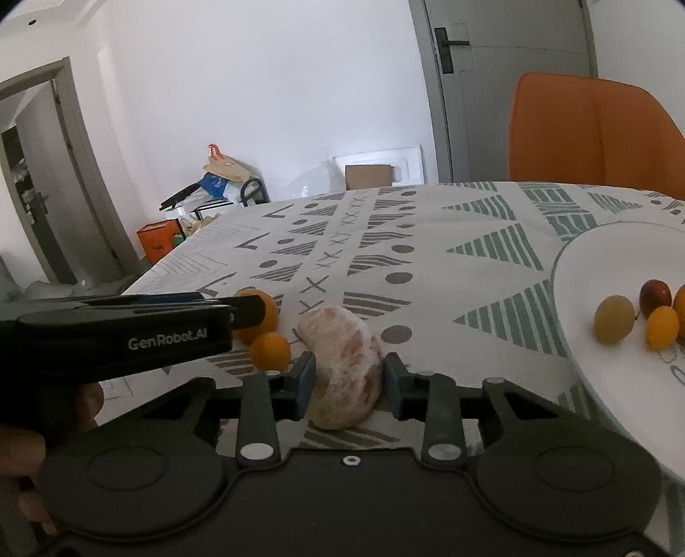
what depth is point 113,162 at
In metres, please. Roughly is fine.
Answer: approx. 1.91 metres
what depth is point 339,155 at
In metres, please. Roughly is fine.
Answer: approx. 1.62 metres
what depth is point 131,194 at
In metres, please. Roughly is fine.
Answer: approx. 2.12 metres
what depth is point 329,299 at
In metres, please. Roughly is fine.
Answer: approx. 0.23 metres
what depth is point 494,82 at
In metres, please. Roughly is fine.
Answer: approx. 1.17 metres
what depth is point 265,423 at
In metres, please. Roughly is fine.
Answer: approx. 0.07 metres
